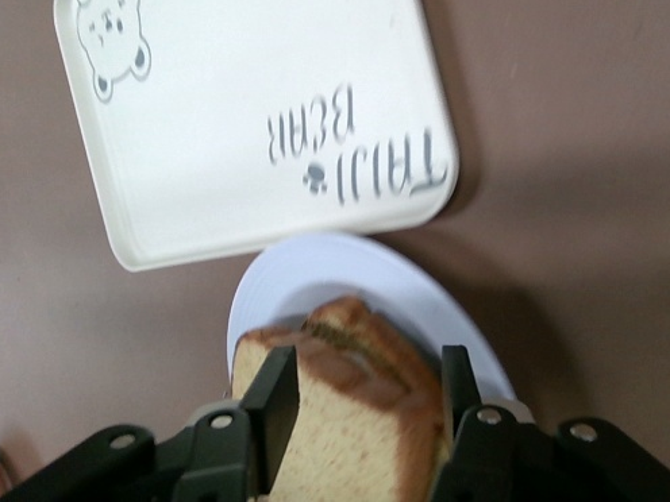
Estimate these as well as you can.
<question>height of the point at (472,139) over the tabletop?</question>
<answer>Approx. 0 mm</answer>
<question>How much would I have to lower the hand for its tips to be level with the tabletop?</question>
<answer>Approx. 120 mm</answer>
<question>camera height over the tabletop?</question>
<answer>Approx. 236 mm</answer>
